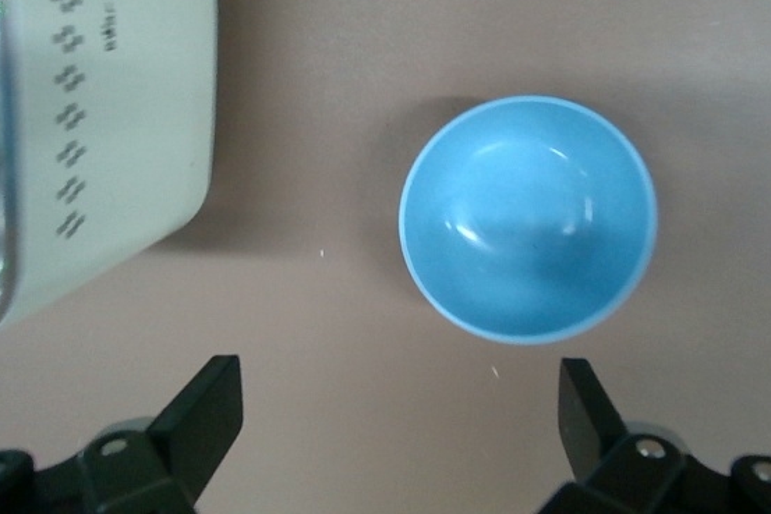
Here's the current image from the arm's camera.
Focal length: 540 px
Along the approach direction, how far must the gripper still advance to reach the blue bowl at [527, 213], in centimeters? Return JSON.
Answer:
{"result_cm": 16.6}
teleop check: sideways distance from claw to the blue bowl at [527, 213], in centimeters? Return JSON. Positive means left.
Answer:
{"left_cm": -6.7}
